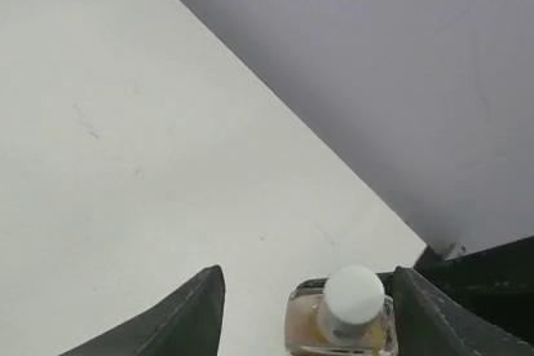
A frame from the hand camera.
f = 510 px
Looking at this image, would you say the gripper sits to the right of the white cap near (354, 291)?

no

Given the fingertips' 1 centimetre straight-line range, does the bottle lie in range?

no

